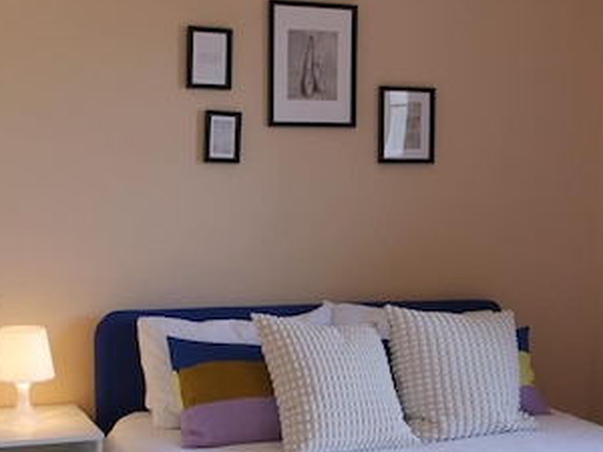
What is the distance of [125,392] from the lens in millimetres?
3947

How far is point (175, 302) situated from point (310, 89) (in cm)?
95

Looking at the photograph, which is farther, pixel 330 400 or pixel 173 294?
pixel 173 294

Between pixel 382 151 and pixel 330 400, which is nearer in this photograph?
pixel 330 400

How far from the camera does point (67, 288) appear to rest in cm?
396

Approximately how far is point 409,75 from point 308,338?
4.34 ft

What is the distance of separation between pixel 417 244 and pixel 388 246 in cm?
13

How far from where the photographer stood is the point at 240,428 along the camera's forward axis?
11.6 ft

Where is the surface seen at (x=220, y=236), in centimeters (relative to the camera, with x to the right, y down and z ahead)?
(-30, 4, 416)

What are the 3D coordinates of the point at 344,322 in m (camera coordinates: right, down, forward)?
(0.16, 0.36, 4.07)

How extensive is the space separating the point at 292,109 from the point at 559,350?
1.60 m

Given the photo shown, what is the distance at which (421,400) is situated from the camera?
368 centimetres

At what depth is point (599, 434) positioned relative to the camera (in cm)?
372

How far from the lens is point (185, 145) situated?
409 cm

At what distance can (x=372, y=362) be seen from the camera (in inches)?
143

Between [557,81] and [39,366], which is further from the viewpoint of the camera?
[557,81]

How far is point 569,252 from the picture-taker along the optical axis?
15.6 feet

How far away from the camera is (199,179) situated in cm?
412

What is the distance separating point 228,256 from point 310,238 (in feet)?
1.11

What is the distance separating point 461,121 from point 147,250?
139 cm

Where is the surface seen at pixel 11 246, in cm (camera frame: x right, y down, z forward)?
(-100, 7, 389)
